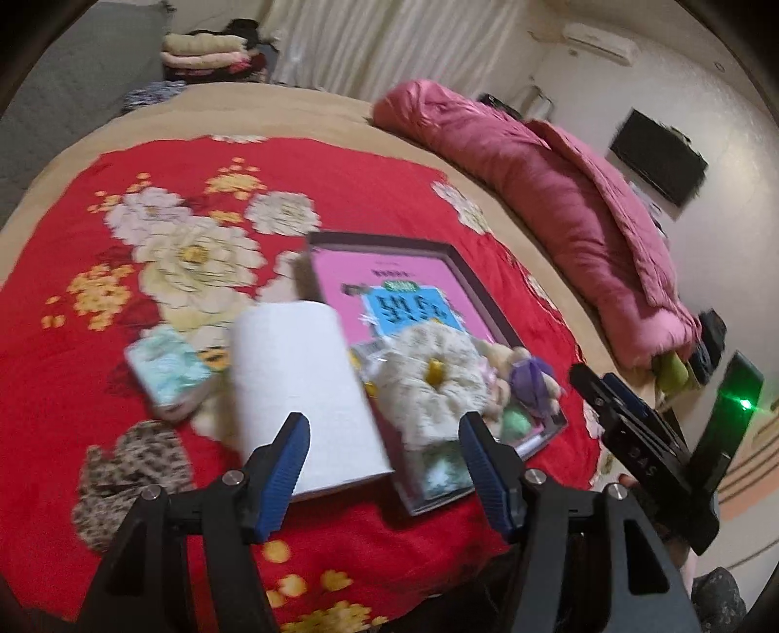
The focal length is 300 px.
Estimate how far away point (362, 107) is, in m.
1.130
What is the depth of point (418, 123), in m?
0.844
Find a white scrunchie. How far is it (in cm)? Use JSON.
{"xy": [423, 412], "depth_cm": 18.8}
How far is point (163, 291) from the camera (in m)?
0.242
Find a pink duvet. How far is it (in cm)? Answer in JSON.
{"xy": [566, 192], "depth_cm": 60.9}
